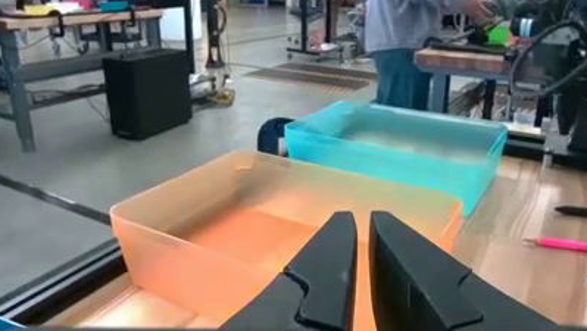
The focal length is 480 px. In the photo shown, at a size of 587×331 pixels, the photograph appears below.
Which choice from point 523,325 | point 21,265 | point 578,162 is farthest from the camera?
point 21,265

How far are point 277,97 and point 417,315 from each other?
427.8 centimetres

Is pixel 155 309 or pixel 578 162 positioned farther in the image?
pixel 578 162

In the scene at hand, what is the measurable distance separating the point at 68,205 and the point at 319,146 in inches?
86.98

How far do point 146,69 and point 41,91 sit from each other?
868mm

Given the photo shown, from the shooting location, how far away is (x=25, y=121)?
3.066 metres

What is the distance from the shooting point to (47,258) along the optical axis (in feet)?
6.576

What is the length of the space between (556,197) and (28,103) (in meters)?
3.359

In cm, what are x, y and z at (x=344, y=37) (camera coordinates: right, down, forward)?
(56.5, -138.8, 509.9)

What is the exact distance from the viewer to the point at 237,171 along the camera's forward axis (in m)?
0.528

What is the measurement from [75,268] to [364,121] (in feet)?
1.549

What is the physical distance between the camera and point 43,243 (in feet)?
6.945

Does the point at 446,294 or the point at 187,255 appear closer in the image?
the point at 446,294

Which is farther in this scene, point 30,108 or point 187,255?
point 30,108

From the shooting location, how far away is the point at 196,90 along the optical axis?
165.87 inches

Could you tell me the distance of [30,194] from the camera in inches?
101.73

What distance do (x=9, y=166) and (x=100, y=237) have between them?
1183 mm

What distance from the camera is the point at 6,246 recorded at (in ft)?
6.881

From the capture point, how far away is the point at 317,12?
4.964m

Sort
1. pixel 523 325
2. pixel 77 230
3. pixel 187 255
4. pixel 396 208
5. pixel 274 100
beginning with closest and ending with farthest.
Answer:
1. pixel 523 325
2. pixel 187 255
3. pixel 396 208
4. pixel 77 230
5. pixel 274 100

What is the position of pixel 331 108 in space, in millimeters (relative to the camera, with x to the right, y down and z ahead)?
(58, -85, 702)

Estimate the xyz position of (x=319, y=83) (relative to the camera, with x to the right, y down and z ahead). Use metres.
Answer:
(0.274, -0.829, 4.758)

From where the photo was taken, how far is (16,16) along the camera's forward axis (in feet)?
8.548
